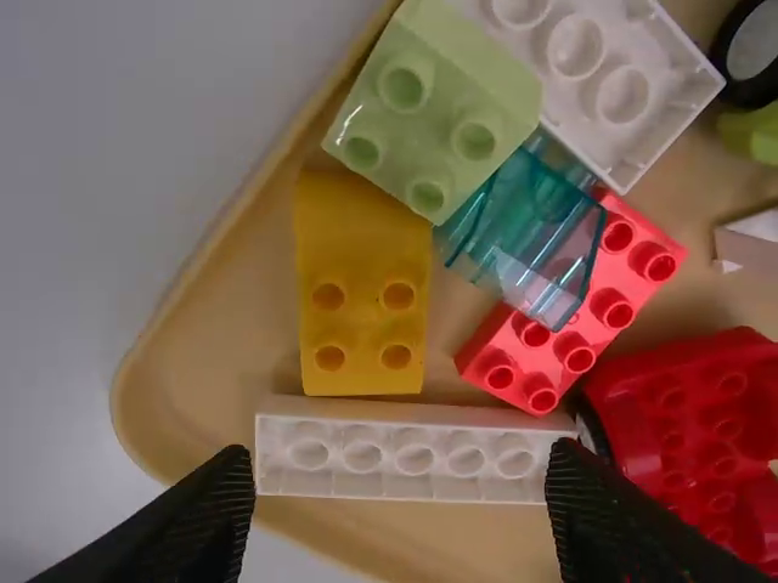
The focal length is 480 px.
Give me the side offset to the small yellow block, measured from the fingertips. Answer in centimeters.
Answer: 0.9 centimeters to the left.
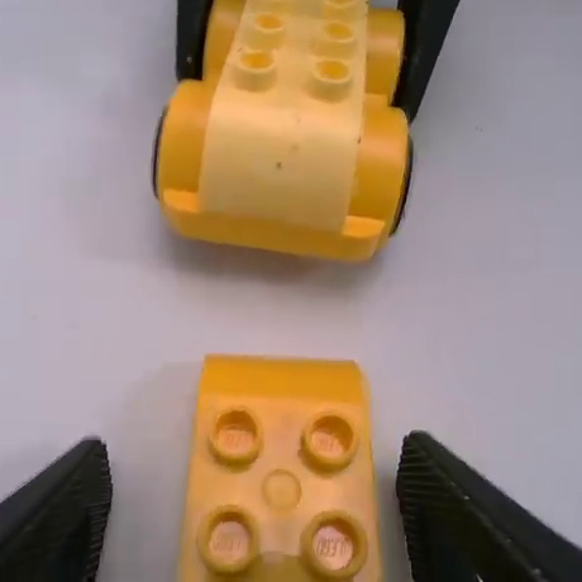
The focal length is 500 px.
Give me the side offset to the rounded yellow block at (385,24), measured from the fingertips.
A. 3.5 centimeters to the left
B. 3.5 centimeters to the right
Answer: B
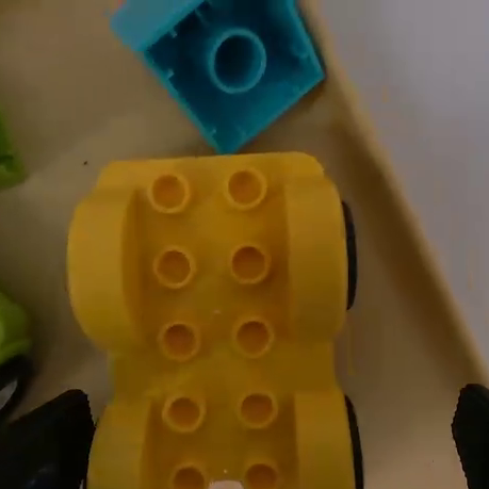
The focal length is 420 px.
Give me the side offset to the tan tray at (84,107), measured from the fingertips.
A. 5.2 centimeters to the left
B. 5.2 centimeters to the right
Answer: A
